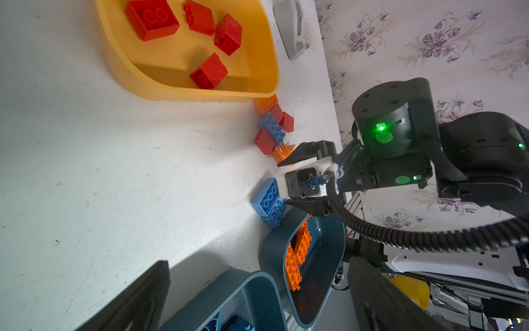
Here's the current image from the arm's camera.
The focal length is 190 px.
The gripper-frame move from the fingertips to the yellow tub at x=153, y=66 is 13.3 cm to the left, 8.6 cm up and 20.1 cm forward.
The depth at the blue brick at x=263, y=202 is 33.1 cm.
